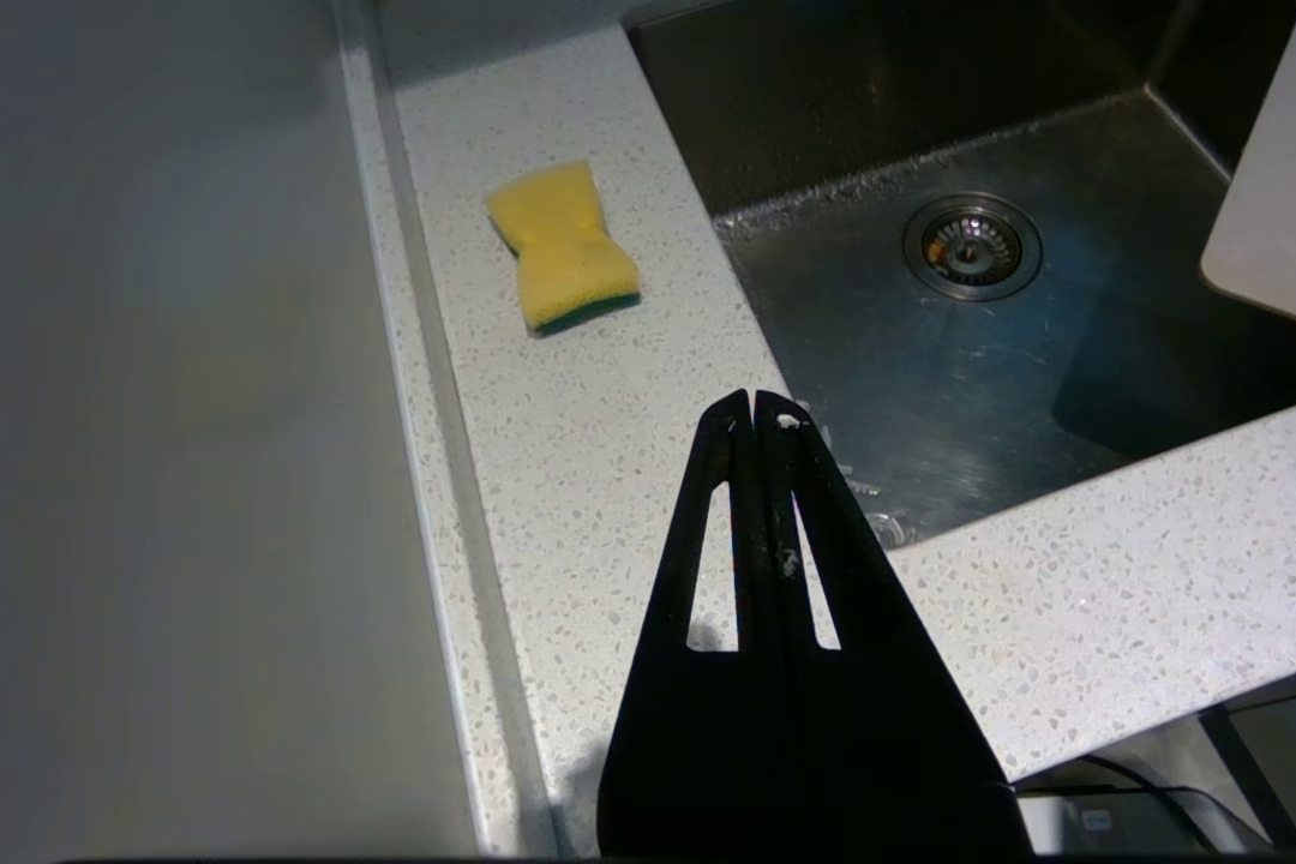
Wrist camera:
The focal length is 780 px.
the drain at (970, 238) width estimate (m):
0.107
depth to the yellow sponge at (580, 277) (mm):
387
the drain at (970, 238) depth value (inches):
24.6
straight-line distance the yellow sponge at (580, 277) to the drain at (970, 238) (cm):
37.7
